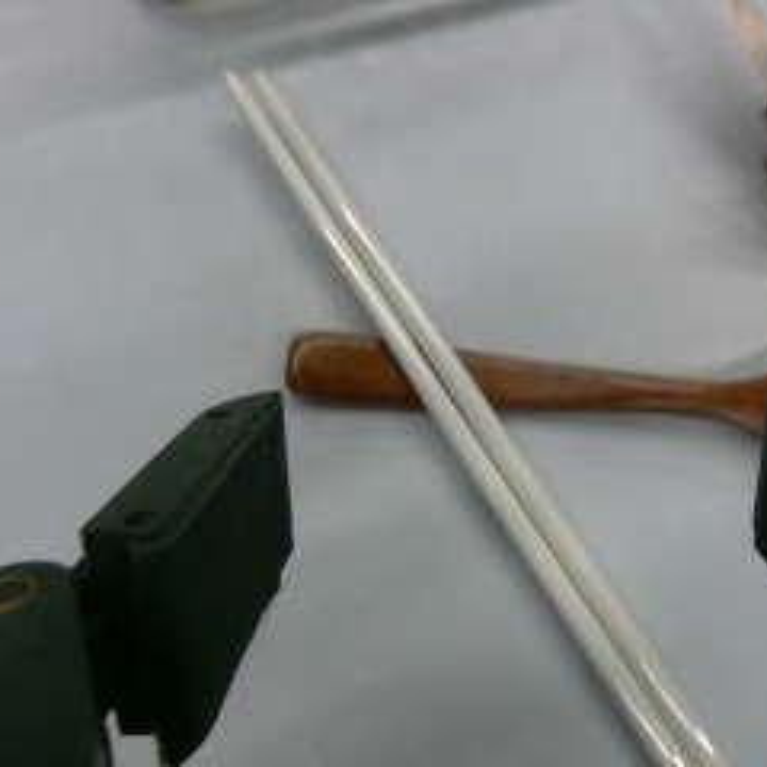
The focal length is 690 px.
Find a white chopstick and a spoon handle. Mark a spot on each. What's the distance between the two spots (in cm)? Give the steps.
White chopstick: at (589, 605), depth ~ 16.1 cm
Spoon handle: at (340, 365), depth ~ 16.1 cm
Gap across the image ~ 8.0 cm
Depth gap = 16.1 - 16.1 = 0.0 cm
Distance = sqrt(gap across the image**2 + depth gap**2) = sqrt(8.0**2 + 0.0**2) = 8.0 cm
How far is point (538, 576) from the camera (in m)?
0.161
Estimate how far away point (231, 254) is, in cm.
16.8
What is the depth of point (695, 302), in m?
0.182
